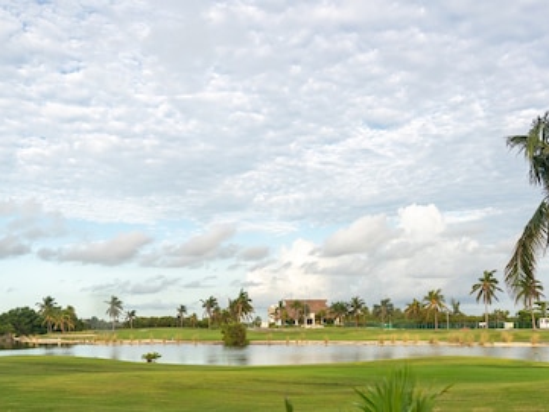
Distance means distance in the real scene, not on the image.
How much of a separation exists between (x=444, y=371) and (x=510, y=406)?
19908 mm

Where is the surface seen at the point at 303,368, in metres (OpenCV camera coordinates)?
(1.67, 9.35, 41.21)

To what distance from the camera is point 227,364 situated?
63691 mm

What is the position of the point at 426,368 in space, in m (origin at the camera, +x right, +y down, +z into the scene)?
(8.66, 9.27, 40.35)

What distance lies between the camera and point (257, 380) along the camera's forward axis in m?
30.6

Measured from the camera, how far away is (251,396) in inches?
970

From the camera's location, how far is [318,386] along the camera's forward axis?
95.5 feet

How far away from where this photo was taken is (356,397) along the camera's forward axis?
22.4 m

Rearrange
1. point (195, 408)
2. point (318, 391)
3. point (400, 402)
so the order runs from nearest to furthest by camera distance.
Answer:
point (400, 402) → point (195, 408) → point (318, 391)

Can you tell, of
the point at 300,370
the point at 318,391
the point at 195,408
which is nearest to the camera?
the point at 195,408

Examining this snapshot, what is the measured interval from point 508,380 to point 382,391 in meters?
28.3

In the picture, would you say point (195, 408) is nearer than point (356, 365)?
Yes

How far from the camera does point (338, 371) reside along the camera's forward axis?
123 ft

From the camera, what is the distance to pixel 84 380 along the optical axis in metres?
28.5

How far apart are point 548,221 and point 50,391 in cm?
1750

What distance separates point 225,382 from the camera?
29.2m

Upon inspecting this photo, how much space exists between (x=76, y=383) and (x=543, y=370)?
77.7 feet

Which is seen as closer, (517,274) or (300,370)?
(517,274)

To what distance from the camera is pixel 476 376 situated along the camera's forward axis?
34.5 metres

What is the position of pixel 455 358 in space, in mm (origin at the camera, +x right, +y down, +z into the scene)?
(12525, 10539, 48931)

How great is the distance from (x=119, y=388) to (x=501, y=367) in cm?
2415

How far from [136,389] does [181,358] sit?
55549 millimetres
